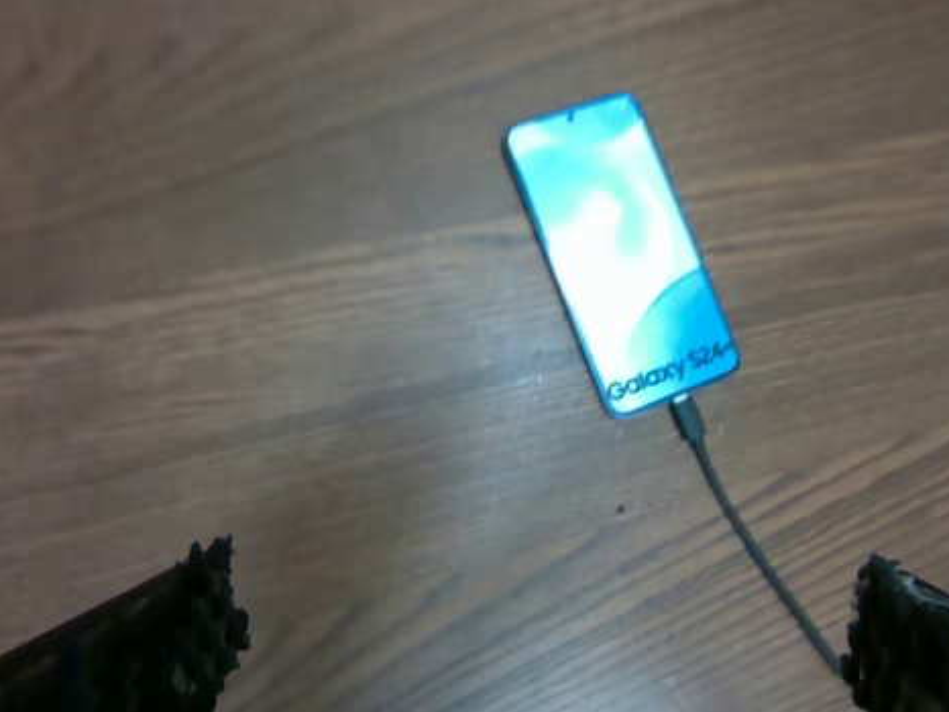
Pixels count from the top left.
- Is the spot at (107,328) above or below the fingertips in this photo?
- In the photo, the spot at (107,328) is above the fingertips.
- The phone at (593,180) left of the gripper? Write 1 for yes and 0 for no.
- 0
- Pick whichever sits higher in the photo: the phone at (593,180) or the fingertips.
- The phone at (593,180) is higher in the photo.
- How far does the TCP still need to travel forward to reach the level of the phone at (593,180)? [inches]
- The along-axis distance from the fingertips to the phone at (593,180) works out to 10.9 inches.
